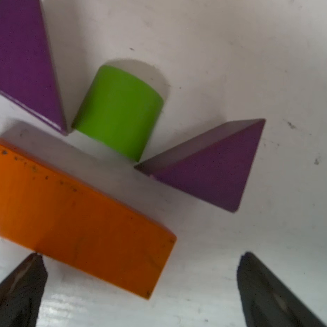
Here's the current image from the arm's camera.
Operator: How broad is the green cylinder at <118, 110>?
Robot: Something like 33 millimeters.
Operator: Which one is closer up, the bench at <317, 32> or the orange block at <59, 214>?
Robot: Looks like the orange block.
Operator: How far away from the viewer does the green cylinder at <118, 110> sit?
Robot: 99 millimeters from the camera.
Operator: Can you estimate how far the orange block at <59, 214> is from the green cylinder at <118, 110>?
Robot: I'd say 46 millimeters.
